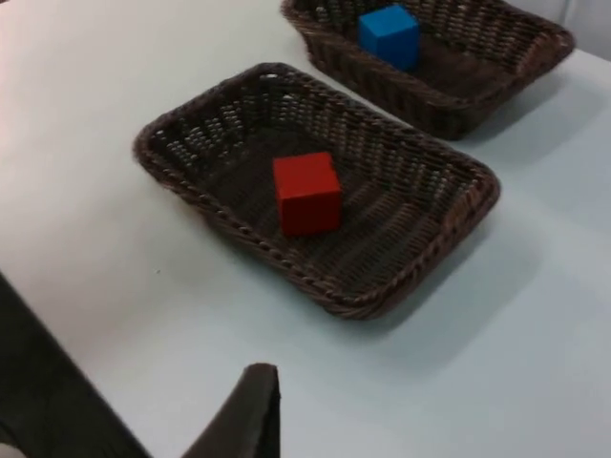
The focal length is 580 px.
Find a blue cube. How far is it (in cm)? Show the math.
Position in the image: (389, 31)
Endpoints: (358, 37), (418, 37)
Apparent span = 418 − 358 = 60 px
Real span ≈ 6.7 cm
Distance = focal length × real span / apparent span = 580 × 6.7 / 60 = 64.8 cm
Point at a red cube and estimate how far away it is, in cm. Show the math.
Position in the image: (308, 193)
Endpoints: (302, 155), (314, 233)
Apparent span = √((314 − 302)² + (233 − 155)²) = 79 px
Real span ≈ 6.8 cm
Distance = focal length × real span / apparent span = 580 × 6.8 / 79 = 49.9 cm
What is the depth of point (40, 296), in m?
0.493
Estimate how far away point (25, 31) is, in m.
0.789
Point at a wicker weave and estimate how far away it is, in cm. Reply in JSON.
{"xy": [414, 193], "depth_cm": 53.1}
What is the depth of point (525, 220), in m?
0.533
